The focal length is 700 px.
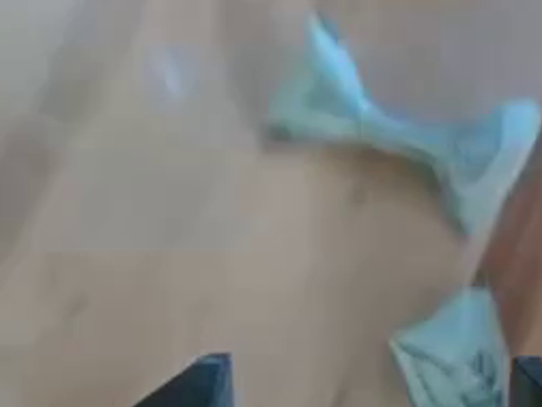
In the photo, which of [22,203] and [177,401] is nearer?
[177,401]

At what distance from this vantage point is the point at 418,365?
147 mm

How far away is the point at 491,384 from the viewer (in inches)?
5.76

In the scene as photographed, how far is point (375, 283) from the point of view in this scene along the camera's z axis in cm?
15.7

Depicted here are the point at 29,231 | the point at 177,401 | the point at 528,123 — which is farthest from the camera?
the point at 528,123

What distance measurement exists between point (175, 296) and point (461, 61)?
0.09 metres

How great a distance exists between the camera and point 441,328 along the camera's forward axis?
5.84 inches

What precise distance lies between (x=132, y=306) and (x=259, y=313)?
0.03 meters

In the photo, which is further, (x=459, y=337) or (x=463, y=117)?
(x=463, y=117)

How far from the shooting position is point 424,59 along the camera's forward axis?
0.17 m

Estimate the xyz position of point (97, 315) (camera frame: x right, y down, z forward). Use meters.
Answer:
(-0.036, 0.023, 0.145)

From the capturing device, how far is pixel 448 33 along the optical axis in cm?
17.5

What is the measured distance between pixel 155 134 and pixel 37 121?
0.03 metres

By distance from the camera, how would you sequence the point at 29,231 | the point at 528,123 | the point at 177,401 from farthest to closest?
the point at 528,123, the point at 29,231, the point at 177,401

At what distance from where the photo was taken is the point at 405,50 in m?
0.17

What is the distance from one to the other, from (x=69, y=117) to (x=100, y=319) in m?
0.04

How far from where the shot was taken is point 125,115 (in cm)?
15.6

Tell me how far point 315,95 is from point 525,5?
0.209ft

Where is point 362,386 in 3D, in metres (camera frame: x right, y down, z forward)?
(0.020, 0.040, 0.151)

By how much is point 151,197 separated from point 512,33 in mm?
100

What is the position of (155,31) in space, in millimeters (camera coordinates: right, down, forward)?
(-25, -38, 161)

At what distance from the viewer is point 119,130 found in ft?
0.51
